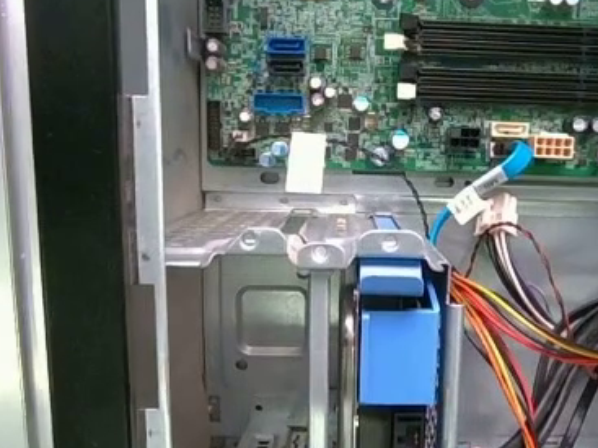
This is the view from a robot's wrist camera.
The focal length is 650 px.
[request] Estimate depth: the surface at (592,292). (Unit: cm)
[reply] 31.4
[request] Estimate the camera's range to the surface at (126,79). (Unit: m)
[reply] 0.155
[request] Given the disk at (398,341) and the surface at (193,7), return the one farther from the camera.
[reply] surface at (193,7)
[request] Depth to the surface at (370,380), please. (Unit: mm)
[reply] 169
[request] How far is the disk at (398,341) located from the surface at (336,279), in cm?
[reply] 2.4
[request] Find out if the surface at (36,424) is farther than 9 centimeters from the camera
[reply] yes
